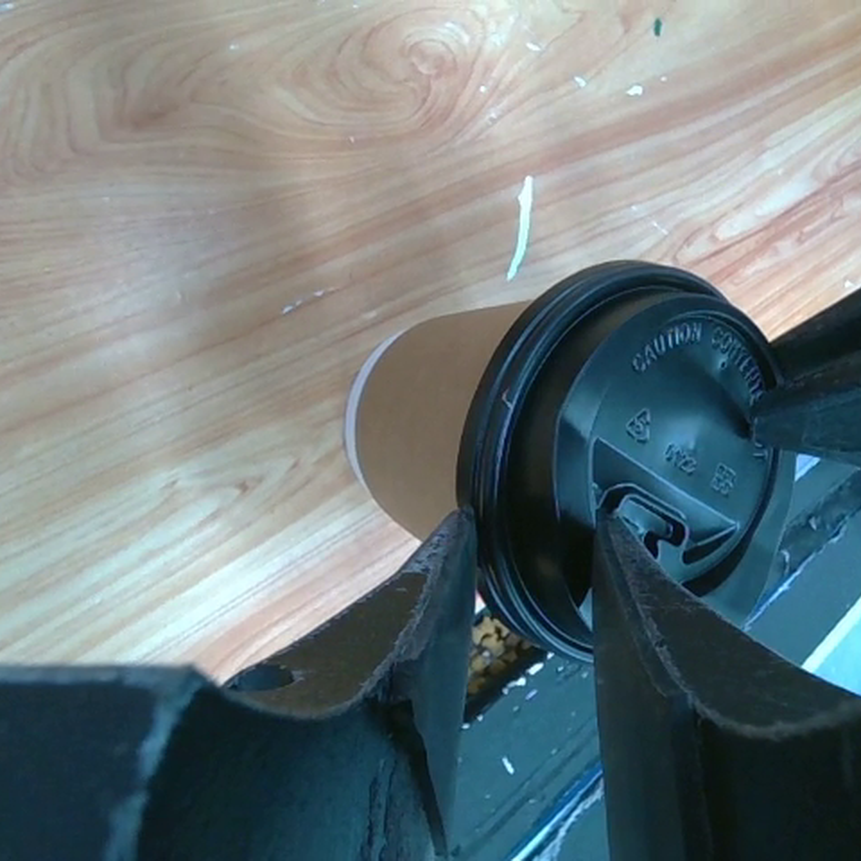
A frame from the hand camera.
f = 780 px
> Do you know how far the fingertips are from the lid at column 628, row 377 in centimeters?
3.5
